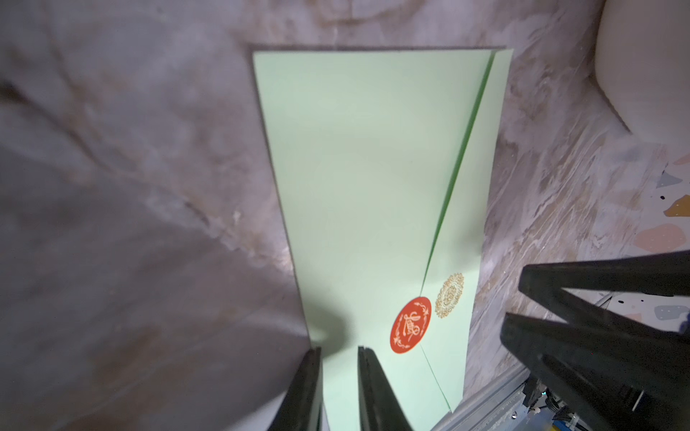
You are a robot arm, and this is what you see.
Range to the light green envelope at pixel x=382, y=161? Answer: 8.5 cm
